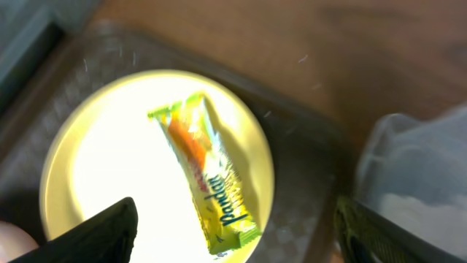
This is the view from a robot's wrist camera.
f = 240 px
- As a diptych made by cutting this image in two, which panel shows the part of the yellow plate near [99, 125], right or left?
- left
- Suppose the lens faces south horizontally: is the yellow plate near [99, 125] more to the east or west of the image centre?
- east
